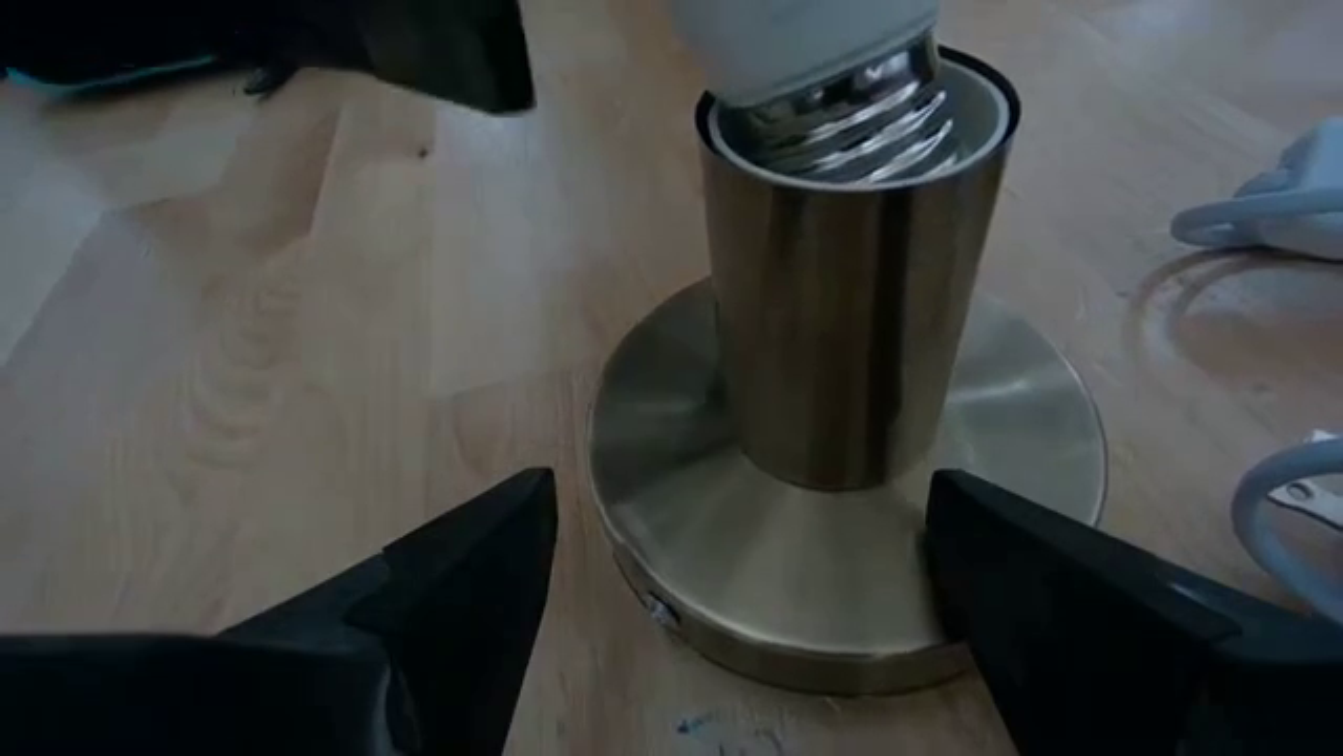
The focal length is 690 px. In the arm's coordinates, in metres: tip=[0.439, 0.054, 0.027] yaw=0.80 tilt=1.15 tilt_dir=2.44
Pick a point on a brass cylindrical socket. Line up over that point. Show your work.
Brass cylindrical socket: pixel (850, 297)
Spot straight below the gripper: (757, 560)
Gap right in the picture ≈ 0.017 m
Gap up in the picture ≈ 0.014 m
Picture right, in the arm's axes = (cos(yaw), sin(yaw)) = (cos(0.80), sin(0.80)) = (0.697, 0.717)
Picture up, in the arm's axes = (-sin(yaw), cos(yaw)) = (-0.717, 0.697)
Move = gap right · picture right + gap up · picture up = 0.017 · (0.697, 0.717) + 0.014 · (-0.717, 0.697) = (0.002, 0.022) m
New position = tip + move = (0.439, 0.054) + (0.002, 0.022) = (0.441, 0.076) m
Length of the move = √(0.002² + 0.022²) = 0.022 m
Already lined up (within 0.02 m)? 0.022 ≥ 0.02, so no
